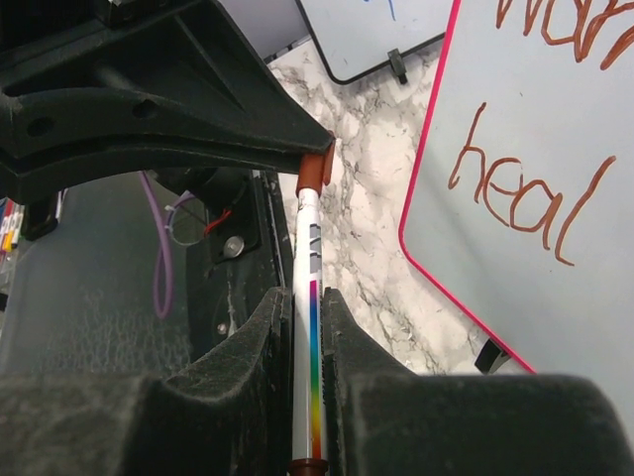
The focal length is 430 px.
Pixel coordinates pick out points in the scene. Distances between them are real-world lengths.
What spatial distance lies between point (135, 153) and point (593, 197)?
0.232 metres

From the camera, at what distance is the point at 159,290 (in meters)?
0.564

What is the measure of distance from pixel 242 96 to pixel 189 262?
0.414 metres

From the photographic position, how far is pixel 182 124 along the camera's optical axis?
0.517ft

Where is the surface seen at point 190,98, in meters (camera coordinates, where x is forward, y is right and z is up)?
(0.165, -0.048, 0.053)

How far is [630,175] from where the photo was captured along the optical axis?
21.4cm

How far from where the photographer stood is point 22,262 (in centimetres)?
75.9

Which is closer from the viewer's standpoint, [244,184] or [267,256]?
[267,256]

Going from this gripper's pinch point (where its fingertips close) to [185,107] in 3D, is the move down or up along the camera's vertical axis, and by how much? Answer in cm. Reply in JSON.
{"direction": "up", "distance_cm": 6.7}

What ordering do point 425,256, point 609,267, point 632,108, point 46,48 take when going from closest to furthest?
point 46,48 → point 632,108 → point 609,267 → point 425,256

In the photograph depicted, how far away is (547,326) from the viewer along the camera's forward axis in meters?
0.283

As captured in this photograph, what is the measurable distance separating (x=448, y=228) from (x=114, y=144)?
254mm

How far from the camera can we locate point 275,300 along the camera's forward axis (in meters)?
0.121

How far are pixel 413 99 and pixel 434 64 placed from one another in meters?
0.054

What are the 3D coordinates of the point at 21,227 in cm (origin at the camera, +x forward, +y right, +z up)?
(78.8, -53.9, 1.9)

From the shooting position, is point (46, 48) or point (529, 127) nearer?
point (46, 48)

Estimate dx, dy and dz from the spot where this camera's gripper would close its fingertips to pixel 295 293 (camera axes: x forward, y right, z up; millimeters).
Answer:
(-13, -4, 3)

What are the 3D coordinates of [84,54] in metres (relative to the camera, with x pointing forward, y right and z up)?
(0.135, -0.073, 0.057)

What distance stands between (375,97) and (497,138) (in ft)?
0.955

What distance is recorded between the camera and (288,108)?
0.188 m

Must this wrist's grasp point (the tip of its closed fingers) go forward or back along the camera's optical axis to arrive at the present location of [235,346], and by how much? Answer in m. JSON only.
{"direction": "back", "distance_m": 0.058}

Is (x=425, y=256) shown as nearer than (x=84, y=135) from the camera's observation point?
No

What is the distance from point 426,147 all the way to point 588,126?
12.3 cm

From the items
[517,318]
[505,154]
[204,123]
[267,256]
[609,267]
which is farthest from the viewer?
[267,256]

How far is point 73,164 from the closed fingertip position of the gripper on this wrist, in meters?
0.094

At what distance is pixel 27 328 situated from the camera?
0.665 metres

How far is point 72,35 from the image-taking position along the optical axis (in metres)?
0.137
